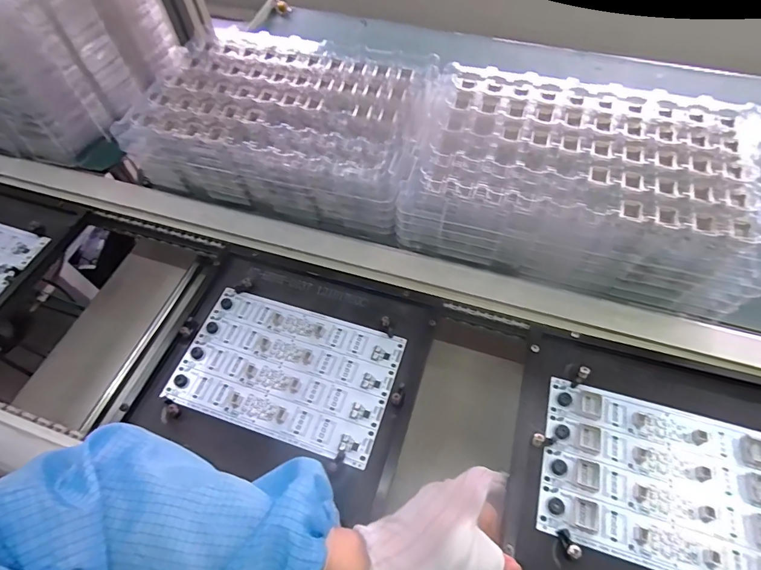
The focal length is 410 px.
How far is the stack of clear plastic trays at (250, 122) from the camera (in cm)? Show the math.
Edge pixels: (113, 127), (398, 191)
Physical span ≈ 36.4 cm
Span in the image = √((398 − 113)² + (191 − 127)²) = 292 px
Distance from the camera = focal length × physical span / span in the image = 410 × 36.4 / 292 = 51.1 cm
